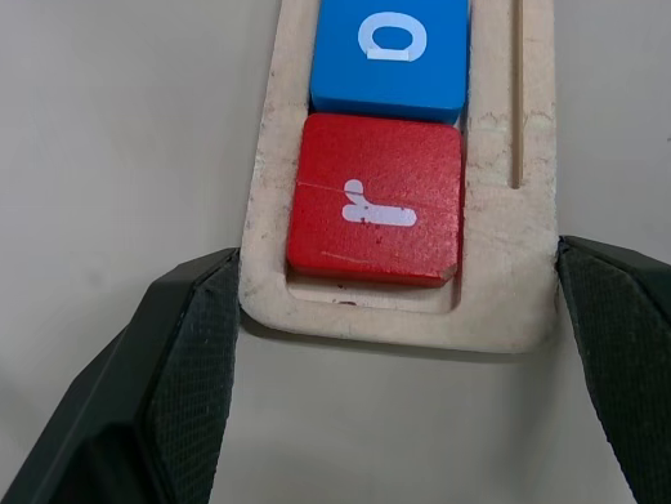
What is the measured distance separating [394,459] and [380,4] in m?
0.091

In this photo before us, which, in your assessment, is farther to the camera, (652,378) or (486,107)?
(486,107)

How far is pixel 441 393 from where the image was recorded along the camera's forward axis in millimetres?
97

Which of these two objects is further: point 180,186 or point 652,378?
point 180,186

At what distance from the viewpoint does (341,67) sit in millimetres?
101

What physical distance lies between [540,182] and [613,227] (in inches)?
0.77

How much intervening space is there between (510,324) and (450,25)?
62 millimetres

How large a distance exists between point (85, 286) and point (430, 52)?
0.278 feet

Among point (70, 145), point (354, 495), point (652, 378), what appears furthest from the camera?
point (70, 145)

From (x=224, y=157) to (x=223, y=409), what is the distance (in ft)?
0.172

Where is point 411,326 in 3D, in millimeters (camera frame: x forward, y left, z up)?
(95, -14, -14)

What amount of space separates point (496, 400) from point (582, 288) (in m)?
0.027

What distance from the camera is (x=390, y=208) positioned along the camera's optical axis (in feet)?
0.312

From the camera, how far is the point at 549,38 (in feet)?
0.358

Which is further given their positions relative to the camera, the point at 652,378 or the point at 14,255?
the point at 14,255

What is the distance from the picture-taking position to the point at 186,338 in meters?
0.073

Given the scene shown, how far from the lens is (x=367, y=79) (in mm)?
100

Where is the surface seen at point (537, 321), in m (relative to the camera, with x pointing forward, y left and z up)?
(0.095, -0.038, -0.013)

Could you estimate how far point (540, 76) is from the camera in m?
0.106

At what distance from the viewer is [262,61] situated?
117 mm

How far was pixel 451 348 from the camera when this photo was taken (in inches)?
3.77

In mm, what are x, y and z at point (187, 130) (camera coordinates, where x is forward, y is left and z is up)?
(113, 33, 27)

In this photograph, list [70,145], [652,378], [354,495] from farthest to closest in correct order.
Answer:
[70,145], [354,495], [652,378]
